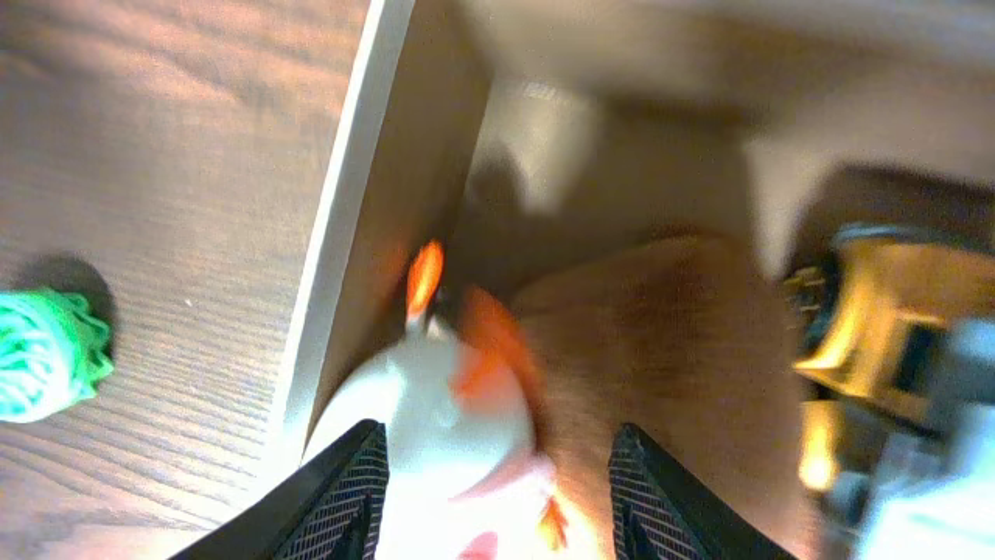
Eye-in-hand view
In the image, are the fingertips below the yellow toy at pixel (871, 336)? Yep.
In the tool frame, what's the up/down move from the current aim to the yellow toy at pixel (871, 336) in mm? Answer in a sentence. I'd say 3 millimetres up.
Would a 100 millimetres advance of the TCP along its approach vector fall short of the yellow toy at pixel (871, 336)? nope
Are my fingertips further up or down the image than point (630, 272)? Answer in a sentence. In the image, the fingertips appear further down.
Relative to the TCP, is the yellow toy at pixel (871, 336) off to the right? yep
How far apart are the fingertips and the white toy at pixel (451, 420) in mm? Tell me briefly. My estimate: 17 millimetres.
